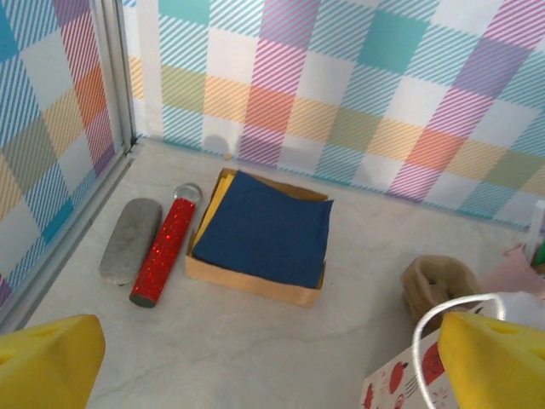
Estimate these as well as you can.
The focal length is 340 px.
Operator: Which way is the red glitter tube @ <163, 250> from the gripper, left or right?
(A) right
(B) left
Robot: (B) left
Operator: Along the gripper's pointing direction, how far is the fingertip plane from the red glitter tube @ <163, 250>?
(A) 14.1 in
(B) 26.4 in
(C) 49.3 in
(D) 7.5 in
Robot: (A) 14.1 in
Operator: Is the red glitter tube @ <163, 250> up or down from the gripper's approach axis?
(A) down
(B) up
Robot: (A) down
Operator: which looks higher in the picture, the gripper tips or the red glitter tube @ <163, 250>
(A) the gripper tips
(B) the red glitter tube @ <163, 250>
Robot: (B) the red glitter tube @ <163, 250>
